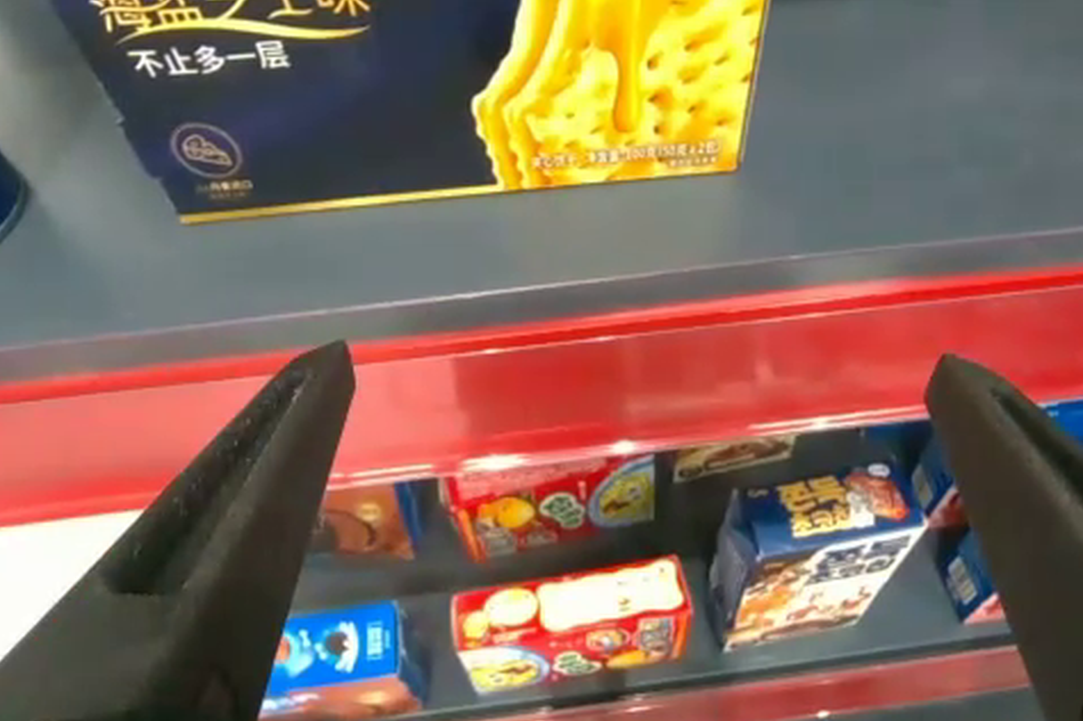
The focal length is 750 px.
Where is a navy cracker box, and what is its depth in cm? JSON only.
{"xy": [304, 103], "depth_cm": 17.9}
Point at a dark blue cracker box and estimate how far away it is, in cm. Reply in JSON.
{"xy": [817, 535], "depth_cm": 42.4}
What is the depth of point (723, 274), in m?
0.19
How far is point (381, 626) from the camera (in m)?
0.45
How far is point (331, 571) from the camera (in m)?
0.55
